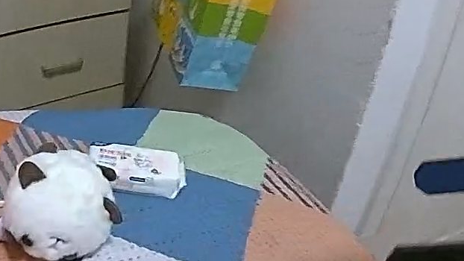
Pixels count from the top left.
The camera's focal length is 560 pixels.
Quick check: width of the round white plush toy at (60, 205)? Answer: about 7.4 cm
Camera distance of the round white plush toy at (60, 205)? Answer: about 35.0 cm
